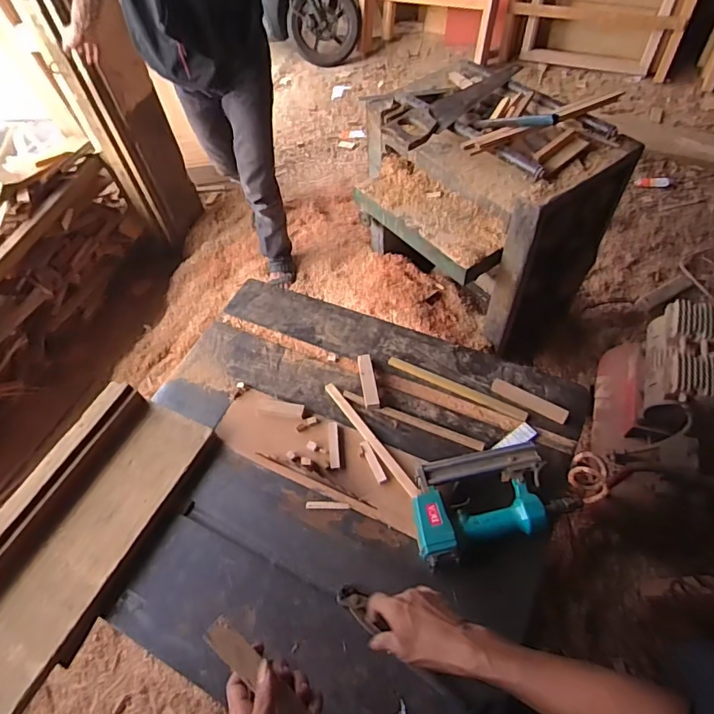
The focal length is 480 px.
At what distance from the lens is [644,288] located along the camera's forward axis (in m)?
1.965

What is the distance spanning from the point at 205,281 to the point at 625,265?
185.4 cm

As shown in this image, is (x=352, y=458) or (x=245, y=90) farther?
(x=245, y=90)

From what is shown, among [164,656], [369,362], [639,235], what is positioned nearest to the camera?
[164,656]

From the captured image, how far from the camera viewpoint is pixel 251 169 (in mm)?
1641

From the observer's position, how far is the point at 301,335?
1.061 meters

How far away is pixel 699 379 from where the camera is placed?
1.092 meters

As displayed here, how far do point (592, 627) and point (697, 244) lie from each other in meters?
1.891

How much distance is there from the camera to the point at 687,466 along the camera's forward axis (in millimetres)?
1025

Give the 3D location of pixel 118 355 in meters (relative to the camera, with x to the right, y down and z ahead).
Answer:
(-1.070, -0.005, 2.170)

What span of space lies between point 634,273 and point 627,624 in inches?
55.64

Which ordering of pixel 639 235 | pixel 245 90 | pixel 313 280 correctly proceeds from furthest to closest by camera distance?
pixel 639 235
pixel 313 280
pixel 245 90

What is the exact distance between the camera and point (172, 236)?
2287mm

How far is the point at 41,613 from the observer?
76.3 cm

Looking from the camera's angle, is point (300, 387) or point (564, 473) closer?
point (564, 473)

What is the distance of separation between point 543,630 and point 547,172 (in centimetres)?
112.5

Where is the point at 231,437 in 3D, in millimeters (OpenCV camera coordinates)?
(-238, 153, 920)

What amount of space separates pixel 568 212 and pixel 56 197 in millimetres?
1908

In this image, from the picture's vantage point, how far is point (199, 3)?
47.31 inches

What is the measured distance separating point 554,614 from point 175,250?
2.109m

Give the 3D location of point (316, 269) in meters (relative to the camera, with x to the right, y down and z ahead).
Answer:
(-0.171, -0.372, 2.056)

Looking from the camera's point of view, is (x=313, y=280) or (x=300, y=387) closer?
(x=300, y=387)

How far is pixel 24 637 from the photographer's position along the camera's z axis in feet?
2.454
